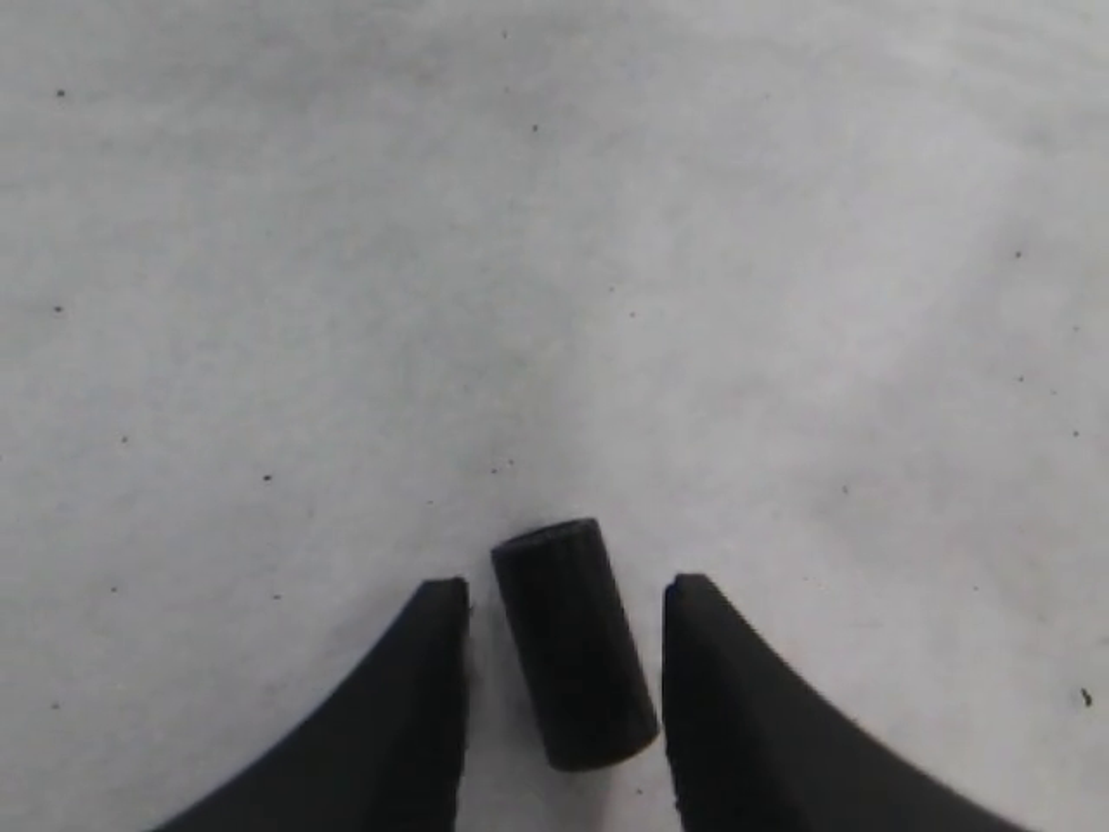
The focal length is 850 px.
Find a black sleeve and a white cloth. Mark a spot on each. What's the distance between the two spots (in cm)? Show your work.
Black sleeve: at (572, 647), depth ≈ 12.1 cm
White cloth: at (522, 260), depth ≈ 14.2 cm
Difference in the image plane ≈ 5.8 cm
Depth difference = 14.2 - 12.1 = 2.1 cm
Straight-line distance = √(difference in the image plane² + depth difference²) = √(5.8² + 2.1²) = 6.2 cm
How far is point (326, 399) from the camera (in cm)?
13.4
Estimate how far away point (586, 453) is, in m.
0.141
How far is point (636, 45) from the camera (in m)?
0.150
